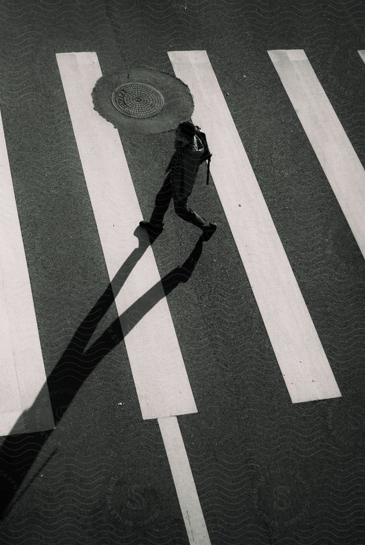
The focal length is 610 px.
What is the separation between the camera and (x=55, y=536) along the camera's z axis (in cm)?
586

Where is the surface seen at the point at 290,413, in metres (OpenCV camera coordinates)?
(1.21, 1.60, 6.86)

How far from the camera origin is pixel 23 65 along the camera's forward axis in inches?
353

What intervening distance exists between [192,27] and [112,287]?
5.01 meters

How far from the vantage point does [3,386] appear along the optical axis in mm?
6500

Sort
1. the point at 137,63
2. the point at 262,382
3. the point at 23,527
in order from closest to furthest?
the point at 23,527, the point at 262,382, the point at 137,63

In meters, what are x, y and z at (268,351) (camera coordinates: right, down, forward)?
(1.02, 0.94, 7.21)

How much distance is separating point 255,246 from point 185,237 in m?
0.92

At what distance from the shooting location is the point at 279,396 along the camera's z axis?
6.95 m

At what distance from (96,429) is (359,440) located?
2929 mm

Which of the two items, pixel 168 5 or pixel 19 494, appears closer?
pixel 19 494

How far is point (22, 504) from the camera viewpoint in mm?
5940

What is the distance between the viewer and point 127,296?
24.0ft

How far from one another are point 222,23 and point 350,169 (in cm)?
338

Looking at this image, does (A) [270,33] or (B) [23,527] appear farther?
(A) [270,33]

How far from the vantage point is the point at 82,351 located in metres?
6.87

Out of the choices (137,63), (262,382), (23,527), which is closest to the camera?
(23,527)

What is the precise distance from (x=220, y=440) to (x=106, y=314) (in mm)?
1955

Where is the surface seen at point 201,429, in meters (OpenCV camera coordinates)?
(0.20, 1.72, 6.61)

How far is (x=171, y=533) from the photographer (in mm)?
6040

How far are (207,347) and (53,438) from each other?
6.65 feet

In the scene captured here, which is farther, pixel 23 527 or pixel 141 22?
pixel 141 22

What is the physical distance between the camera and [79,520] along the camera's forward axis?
5962mm
